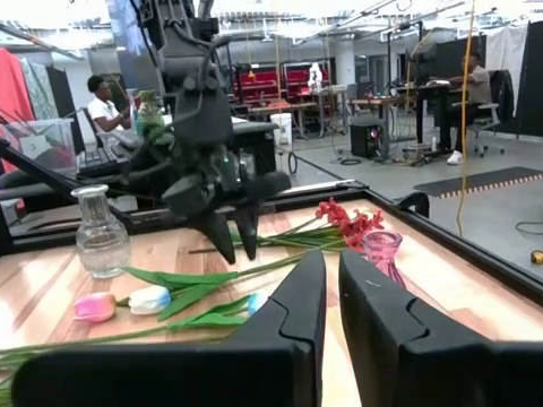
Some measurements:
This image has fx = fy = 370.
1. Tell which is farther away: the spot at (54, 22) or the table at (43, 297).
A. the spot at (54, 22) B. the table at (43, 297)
A.
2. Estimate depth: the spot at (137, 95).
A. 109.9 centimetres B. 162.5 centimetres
A.
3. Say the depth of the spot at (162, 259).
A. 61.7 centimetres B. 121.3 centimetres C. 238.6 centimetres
A.
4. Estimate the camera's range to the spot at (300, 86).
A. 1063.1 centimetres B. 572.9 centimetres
B.
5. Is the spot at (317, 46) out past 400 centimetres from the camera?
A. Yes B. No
A.
